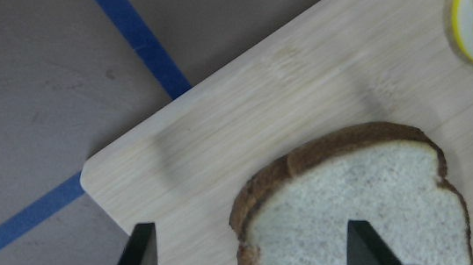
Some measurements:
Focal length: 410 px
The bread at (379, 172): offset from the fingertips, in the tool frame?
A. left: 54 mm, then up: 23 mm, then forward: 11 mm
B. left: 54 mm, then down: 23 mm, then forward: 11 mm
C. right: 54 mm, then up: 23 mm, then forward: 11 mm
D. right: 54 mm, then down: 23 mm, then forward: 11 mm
C
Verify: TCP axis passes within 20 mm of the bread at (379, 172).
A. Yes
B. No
B
